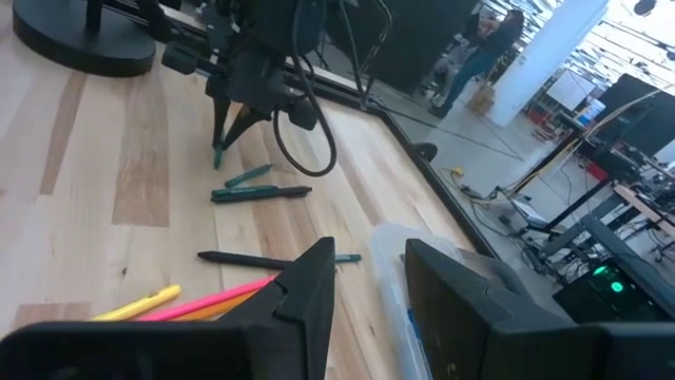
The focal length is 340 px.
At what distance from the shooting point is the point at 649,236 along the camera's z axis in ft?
8.838

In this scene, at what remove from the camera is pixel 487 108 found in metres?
4.858

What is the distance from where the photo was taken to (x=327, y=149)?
589 mm

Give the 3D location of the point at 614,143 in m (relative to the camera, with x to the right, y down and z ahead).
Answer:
(2.216, -0.390, 2.720)

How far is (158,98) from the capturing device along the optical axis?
1.483ft

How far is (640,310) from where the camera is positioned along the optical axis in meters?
2.165

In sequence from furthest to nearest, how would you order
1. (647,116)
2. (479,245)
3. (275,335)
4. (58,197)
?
1. (647,116)
2. (479,245)
3. (58,197)
4. (275,335)

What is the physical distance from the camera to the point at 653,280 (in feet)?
7.147

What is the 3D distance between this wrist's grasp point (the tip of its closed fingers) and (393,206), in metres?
0.459

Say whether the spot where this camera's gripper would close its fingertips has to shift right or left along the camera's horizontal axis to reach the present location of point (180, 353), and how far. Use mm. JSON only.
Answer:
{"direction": "left", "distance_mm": 27}

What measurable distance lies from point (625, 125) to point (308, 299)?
348.6cm

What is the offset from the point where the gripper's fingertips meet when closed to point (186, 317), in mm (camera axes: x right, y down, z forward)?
(-128, 78, 154)

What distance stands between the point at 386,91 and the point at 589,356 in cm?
443.4

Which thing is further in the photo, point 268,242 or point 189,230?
point 268,242

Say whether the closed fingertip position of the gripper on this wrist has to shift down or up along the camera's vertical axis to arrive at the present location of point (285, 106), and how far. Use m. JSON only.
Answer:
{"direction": "up", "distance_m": 0.121}

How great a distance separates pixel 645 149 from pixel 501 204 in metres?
1.161

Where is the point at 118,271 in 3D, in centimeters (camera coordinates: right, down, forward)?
(-17.1, 6.2, 26.4)

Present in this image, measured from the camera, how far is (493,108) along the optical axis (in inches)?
188.44

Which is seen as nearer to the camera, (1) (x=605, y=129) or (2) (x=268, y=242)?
(2) (x=268, y=242)

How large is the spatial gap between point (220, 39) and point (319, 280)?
1.198 feet

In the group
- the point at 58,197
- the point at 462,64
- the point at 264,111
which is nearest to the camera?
the point at 58,197

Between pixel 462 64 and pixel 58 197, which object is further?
pixel 462 64

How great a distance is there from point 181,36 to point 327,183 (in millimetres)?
356

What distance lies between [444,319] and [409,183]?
59.6cm

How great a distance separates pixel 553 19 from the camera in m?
4.191

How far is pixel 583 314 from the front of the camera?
239.9cm

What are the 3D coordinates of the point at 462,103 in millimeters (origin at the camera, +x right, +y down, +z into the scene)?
(1868, -1318, 5135)
